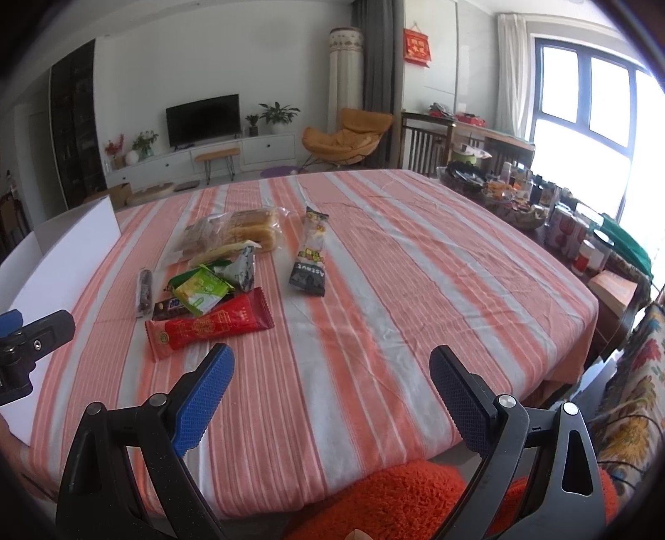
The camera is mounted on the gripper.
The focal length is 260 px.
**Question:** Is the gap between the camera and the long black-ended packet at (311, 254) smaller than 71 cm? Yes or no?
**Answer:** yes

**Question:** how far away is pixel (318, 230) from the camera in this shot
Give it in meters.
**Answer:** Estimated at 0.391 m.

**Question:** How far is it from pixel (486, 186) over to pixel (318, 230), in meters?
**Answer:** ~0.708 m

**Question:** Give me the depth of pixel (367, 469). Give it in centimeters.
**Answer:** Roughly 14.3 cm from the viewpoint.

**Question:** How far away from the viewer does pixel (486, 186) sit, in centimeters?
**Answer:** Around 73.7 cm.

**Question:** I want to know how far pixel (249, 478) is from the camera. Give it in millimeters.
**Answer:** Depth: 133 mm.

